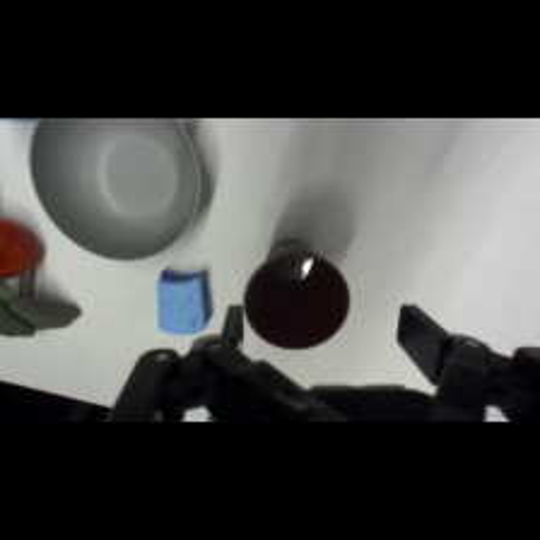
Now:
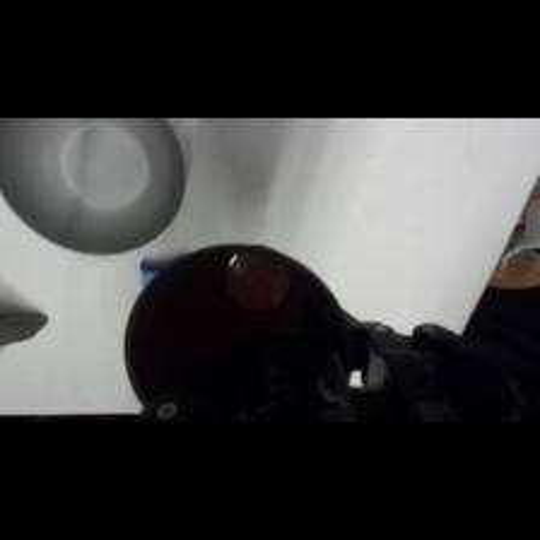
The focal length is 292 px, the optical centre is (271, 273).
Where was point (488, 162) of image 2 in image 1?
out of view
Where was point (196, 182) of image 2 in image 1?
[222, 195]
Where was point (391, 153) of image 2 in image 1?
[460, 172]
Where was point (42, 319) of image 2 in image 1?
[76, 311]
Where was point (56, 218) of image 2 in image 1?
[88, 222]
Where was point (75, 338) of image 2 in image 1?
[103, 334]
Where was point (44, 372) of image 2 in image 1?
[76, 360]
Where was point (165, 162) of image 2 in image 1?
[191, 174]
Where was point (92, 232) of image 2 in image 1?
[118, 238]
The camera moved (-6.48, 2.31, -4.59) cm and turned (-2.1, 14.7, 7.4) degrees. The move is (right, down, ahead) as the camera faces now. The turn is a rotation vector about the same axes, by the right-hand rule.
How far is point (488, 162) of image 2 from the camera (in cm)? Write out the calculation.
In image 1: out of view, so can't triangulate
Depth by eye ≈ 47.4 cm
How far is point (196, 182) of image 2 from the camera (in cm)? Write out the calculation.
In image 1: (222, 195)
Lens distortion: small
Without the rotation = (222, 195) rotated by (2.1, -14.7, -7.4) degrees = (127, 189)
Parallax in x = 127 - 196 = -69 px
Pixels from centre = 127 - 271 = -144 px
Depth = (focal length * move right - pixels from centre * move ahead) / parallax = (292 * (-6.48) - (-144) * (-4.59)) / (-69) = (-1892.16 - 660.96) / (-69) = -2553.12 / (-69) = 37.0 cm
